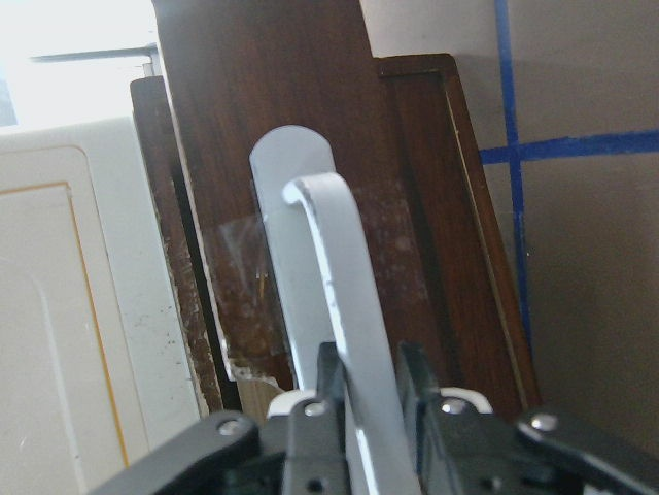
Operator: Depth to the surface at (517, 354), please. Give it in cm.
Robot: 30.8 centimeters
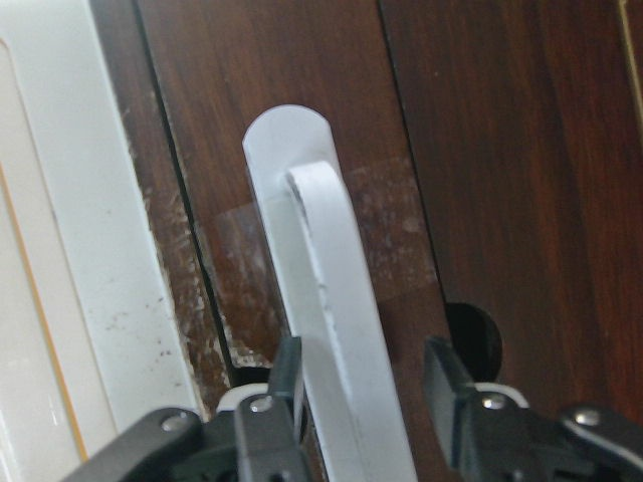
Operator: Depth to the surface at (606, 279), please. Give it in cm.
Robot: 18.6 centimeters
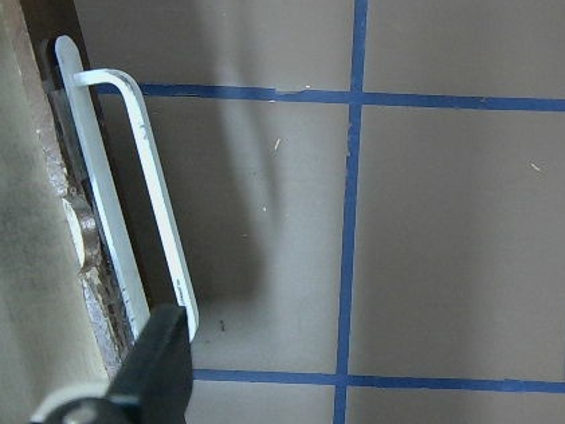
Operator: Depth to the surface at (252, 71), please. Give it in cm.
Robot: 48.3 centimeters
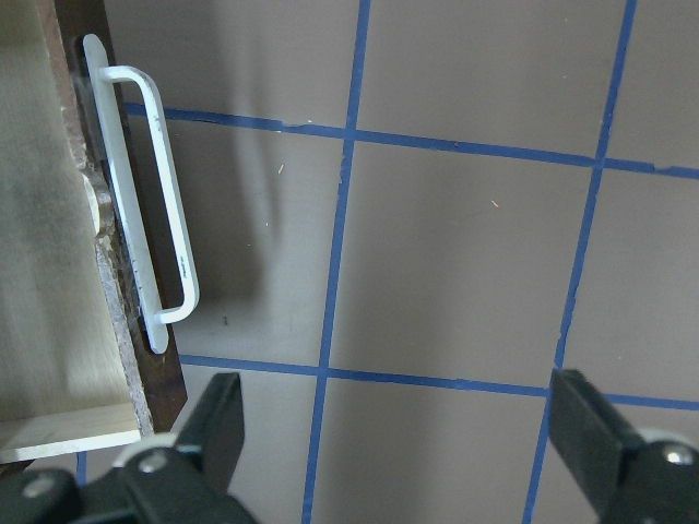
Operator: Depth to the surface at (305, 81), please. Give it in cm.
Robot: 46.2 centimeters
